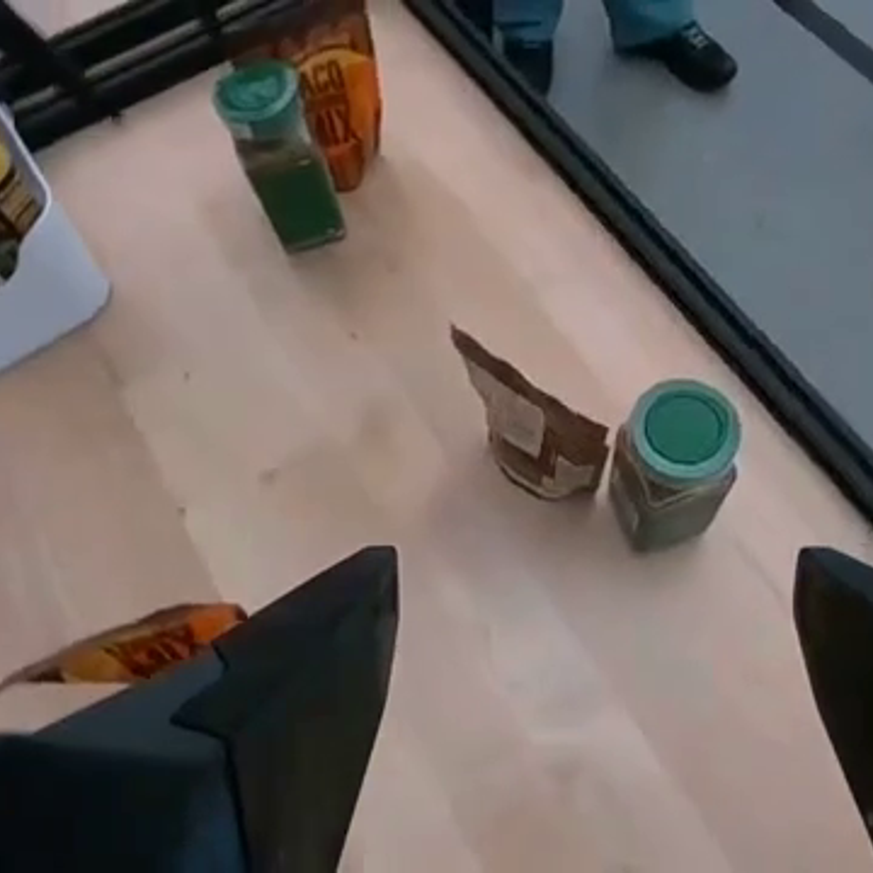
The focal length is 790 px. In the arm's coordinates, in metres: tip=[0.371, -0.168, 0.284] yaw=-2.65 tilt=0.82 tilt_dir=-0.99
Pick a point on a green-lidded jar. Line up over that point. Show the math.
Green-lidded jar: pixel (677, 461)
Spot straight below the gripper: (601, 749)
Offset right in the image ≈ 0.035 m
Offset up in the image ≈ 0.098 m
Image right, in the arm's axes = (cos(yaw), sin(yaw)) = (cos(-2.65), sin(-2.65)) = (-0.882, -0.472)
Image up, in the arm's axes = (-sin(yaw), cos(yaw)) = (0.472, -0.882)
Move = offset right × image right + offset up × image up = 0.035 × (-0.882, -0.472) + 0.098 × (0.472, -0.882) = (0.015, -0.103) m
New position = tip + move = (0.371, -0.168) + (0.015, -0.103) = (0.386, -0.271) m
Distance to move = √(0.015² + (-0.103)²) = 0.104 m
Already lined up (within 0.02 m)? 0.104 ≥ 0.02, so no
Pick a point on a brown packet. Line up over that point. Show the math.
Brown packet: pixel (532, 423)
Spot straight below the gripper: (601, 749)
Offset right in the image ≈ -0.026 m
Offset up in the image ≈ 0.132 m
Image right, in the arm's axes = (cos(yaw), sin(yaw)) = (cos(-2.65), sin(-2.65)) = (-0.882, -0.472)
Image up, in the arm's axes = (-sin(yaw), cos(yaw)) = (0.472, -0.882)
Move = offset right × image right + offset up × image up = -0.026 × (-0.882, -0.472) + 0.132 × (0.472, -0.882) = (0.085, -0.104) m
New position = tip + move = (0.371, -0.168) + (0.085, -0.104) = (0.456, -0.272) m
Distance to move = √(0.085² + (-0.104)²) = 0.134 m
Already lined up (within 0.02 m)? 0.134 ≥ 0.02, so no
